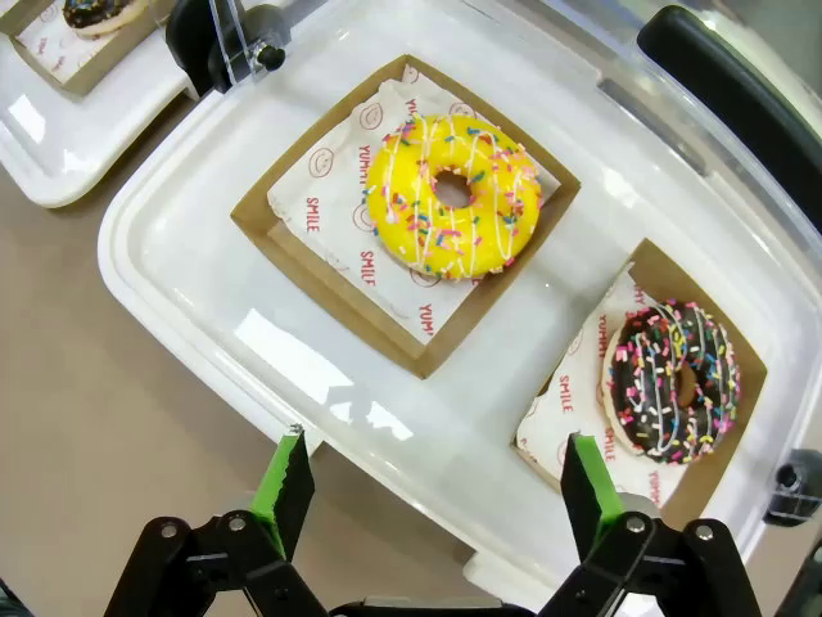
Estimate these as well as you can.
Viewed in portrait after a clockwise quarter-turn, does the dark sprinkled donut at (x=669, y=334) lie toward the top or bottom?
Bottom.
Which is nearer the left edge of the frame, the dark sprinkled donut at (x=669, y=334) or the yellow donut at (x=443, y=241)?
The yellow donut.
